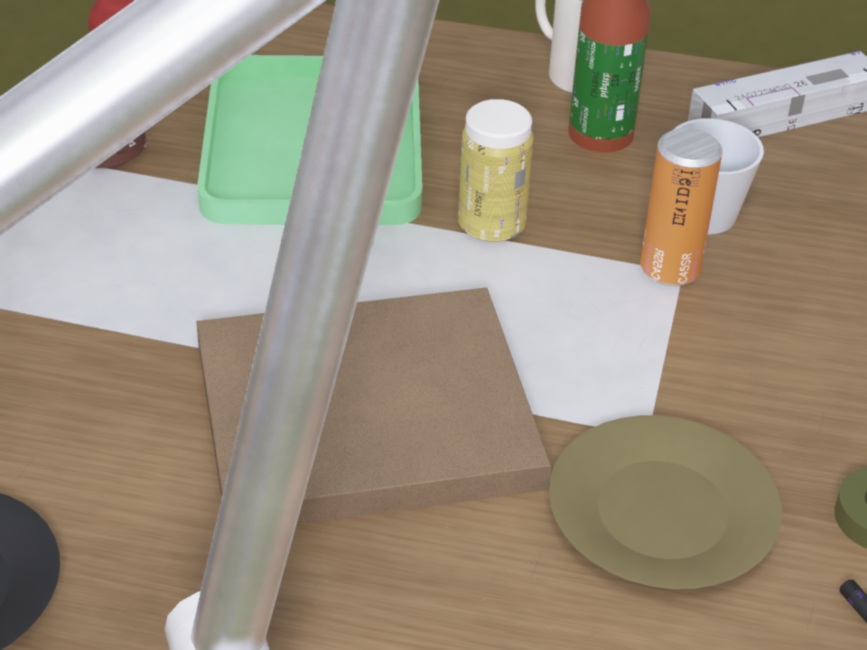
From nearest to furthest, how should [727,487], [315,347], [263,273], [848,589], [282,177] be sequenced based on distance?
[315,347] → [848,589] → [727,487] → [263,273] → [282,177]

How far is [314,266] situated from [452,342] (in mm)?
571

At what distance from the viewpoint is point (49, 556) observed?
44.79 inches

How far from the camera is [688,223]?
4.420 ft

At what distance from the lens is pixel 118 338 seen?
132.9cm

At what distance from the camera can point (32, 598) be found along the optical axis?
1.112 meters

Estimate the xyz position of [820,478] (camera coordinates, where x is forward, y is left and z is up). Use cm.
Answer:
(123.4, -29.5, -11.7)

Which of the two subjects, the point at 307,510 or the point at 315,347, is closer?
the point at 315,347

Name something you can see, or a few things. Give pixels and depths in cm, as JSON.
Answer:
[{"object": "jar", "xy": [495, 170], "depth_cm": 137.6}, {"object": "can", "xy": [680, 206], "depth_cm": 133.6}]

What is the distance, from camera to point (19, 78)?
3056mm

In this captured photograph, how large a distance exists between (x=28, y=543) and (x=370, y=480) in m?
0.247

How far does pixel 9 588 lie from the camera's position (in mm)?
1128

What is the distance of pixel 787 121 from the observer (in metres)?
1.569

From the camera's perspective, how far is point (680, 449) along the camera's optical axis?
1240 mm

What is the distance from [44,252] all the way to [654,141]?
582 millimetres

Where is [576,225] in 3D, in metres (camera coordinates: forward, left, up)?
(1.458, -0.129, 0.090)

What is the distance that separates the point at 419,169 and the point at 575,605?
0.490 meters

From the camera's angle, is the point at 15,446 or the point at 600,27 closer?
the point at 15,446
